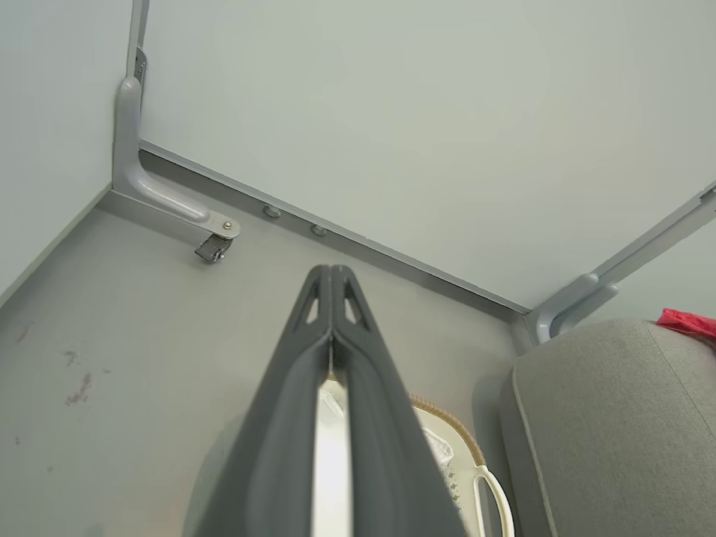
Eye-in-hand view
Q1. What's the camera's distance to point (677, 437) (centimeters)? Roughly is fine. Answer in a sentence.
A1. Point (677, 437) is at a depth of 44 cm.

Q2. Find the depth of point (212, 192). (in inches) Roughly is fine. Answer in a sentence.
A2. Relative to the camera, point (212, 192) sits at a depth of 29 in.

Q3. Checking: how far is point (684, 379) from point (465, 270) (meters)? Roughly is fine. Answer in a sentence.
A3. The direct distance between point (684, 379) and point (465, 270) works out to 0.41 m.

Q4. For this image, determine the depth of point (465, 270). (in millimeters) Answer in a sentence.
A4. From the lens, point (465, 270) is about 827 mm away.

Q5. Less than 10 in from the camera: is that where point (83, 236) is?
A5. Nope

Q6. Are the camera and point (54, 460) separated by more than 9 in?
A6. Yep

